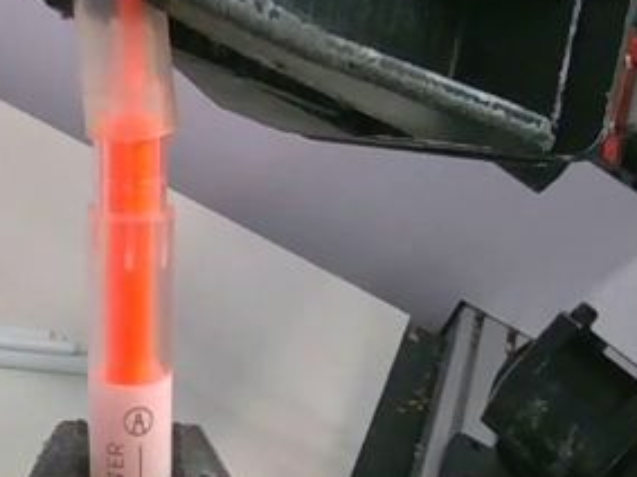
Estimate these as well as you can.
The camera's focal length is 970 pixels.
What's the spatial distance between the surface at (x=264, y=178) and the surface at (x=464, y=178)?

16.3 cm

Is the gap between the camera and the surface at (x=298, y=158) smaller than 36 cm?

no

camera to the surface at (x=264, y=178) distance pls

About 83.8 cm from the camera.

